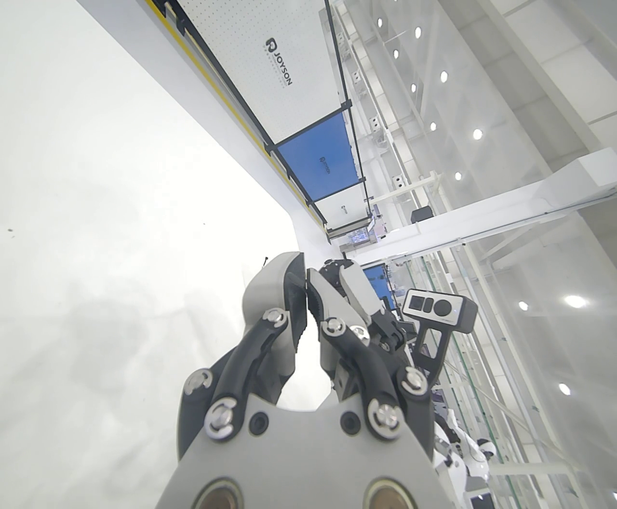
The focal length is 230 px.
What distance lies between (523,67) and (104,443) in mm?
4194

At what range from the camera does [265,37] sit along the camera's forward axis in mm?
1494

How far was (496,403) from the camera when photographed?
4113 millimetres

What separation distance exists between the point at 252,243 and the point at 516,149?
393.6 cm

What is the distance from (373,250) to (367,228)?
2.055 ft

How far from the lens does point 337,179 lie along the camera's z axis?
10.036 ft

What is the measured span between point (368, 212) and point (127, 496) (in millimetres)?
4260

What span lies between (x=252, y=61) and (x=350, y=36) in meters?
5.088

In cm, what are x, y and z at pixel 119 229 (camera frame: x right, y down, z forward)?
(-18.8, -4.0, 22.3)

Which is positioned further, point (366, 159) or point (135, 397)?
point (366, 159)

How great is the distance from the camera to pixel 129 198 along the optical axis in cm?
24.2

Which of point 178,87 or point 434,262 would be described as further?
point 434,262

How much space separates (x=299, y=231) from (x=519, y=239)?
128.16 inches

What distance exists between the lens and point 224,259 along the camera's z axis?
37.4cm

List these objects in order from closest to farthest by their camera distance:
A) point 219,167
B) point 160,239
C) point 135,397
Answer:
1. point 135,397
2. point 160,239
3. point 219,167

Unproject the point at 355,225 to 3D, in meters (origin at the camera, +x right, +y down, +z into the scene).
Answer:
(1.028, -0.832, 4.253)

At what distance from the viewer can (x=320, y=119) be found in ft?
7.150

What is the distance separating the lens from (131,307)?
213 millimetres

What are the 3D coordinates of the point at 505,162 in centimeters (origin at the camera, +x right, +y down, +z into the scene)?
(278.8, -146.4, 294.9)

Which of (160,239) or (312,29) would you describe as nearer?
(160,239)

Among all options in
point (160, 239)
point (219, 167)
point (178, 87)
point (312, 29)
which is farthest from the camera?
point (312, 29)

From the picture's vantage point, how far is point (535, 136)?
8.100 ft

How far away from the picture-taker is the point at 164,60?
1.219 m
